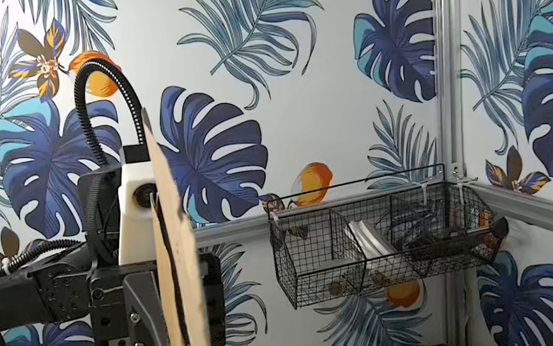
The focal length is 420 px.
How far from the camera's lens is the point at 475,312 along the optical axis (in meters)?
0.930

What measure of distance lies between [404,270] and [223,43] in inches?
18.94

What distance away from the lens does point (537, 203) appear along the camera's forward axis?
0.691 meters

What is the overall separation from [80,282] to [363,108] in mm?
621

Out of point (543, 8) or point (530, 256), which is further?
point (530, 256)

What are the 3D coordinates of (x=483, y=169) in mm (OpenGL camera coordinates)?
(362, -1, -832)

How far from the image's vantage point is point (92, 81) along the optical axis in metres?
0.716

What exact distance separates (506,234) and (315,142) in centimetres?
34.2

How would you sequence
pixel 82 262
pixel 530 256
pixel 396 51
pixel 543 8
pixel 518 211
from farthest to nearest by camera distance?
1. pixel 396 51
2. pixel 530 256
3. pixel 518 211
4. pixel 543 8
5. pixel 82 262

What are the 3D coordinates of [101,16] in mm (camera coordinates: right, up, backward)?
(-298, 243, -708)

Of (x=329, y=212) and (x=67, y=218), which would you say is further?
(x=329, y=212)

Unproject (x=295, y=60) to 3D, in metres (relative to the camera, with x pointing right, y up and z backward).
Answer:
(0.025, 0.184, -0.805)

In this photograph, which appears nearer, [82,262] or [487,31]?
[82,262]

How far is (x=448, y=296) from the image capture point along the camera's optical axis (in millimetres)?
942

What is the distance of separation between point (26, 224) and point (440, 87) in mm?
807

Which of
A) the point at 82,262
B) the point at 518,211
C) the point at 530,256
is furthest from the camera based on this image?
the point at 530,256

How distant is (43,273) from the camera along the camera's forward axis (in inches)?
15.34

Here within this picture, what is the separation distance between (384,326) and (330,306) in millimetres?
134

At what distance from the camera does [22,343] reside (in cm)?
74.1

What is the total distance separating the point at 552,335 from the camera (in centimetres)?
74.3

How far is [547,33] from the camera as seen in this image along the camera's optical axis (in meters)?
0.669

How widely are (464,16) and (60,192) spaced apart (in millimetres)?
769

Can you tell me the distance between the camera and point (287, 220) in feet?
2.671
